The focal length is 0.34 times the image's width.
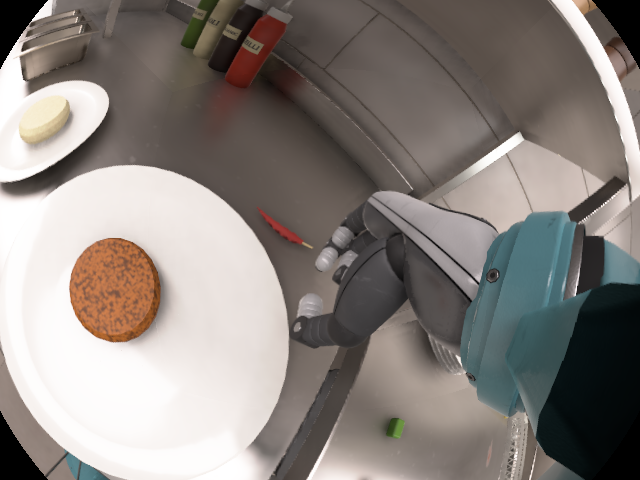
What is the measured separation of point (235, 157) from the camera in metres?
0.271

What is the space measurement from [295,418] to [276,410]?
23 mm

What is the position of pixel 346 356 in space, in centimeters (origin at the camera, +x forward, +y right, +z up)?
(27.5, 3.7, -16.3)

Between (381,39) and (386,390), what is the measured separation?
0.655 meters

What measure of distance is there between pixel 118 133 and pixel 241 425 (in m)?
0.334

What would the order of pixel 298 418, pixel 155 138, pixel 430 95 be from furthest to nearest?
pixel 430 95
pixel 155 138
pixel 298 418

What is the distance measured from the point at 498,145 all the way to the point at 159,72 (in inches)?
26.47

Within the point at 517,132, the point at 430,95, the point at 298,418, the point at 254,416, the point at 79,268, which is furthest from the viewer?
the point at 430,95

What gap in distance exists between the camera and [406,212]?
0.089 metres

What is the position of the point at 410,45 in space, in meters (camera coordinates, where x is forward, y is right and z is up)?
(0.308, 0.194, 0.418)

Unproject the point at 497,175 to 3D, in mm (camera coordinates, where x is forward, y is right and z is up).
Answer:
(381, 420, 152)

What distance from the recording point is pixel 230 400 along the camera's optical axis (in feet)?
0.422

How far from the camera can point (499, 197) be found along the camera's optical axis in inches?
15.92

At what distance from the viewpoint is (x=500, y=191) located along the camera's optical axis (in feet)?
1.299

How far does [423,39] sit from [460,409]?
840 mm

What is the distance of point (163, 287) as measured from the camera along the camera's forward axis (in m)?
0.144

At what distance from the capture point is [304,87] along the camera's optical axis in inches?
17.26

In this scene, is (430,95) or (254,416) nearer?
(254,416)

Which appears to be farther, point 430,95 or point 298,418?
point 430,95

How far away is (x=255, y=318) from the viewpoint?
0.178 meters

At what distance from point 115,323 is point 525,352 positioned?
183mm

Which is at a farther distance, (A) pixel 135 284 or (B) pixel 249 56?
(B) pixel 249 56

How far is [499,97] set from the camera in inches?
9.91
